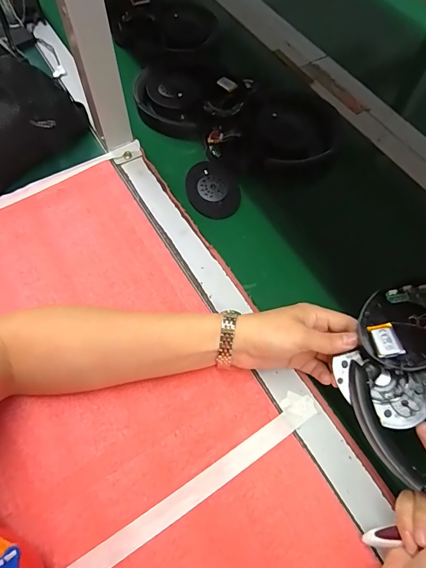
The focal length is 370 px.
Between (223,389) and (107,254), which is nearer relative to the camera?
(223,389)

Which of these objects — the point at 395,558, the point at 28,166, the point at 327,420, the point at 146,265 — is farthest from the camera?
the point at 28,166

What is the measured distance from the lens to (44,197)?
475 mm

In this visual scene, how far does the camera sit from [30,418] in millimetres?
351

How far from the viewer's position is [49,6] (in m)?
0.776

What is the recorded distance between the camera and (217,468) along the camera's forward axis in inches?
13.24

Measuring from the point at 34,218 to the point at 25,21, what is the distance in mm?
446

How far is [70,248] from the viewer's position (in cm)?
43.9

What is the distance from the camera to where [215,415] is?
35.6 centimetres

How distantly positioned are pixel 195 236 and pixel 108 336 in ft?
0.624

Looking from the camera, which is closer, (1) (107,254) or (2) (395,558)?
(2) (395,558)

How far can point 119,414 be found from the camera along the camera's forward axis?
14.01 inches

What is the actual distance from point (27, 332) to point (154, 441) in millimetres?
152

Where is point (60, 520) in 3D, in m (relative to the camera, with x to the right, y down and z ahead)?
(-0.130, 0.202, 0.315)

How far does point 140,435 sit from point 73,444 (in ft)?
0.201

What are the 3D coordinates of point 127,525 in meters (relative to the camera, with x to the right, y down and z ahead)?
(-0.073, 0.206, 0.315)

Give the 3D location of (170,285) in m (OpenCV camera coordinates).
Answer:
(-0.049, 0.002, 0.423)

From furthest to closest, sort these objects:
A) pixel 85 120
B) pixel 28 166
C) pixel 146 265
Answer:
pixel 85 120
pixel 28 166
pixel 146 265

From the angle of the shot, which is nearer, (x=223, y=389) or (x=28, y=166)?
(x=223, y=389)

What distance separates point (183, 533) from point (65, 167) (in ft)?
1.500

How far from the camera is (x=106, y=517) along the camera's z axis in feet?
1.038

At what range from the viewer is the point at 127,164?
1.702 ft

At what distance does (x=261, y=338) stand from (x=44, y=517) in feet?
0.794
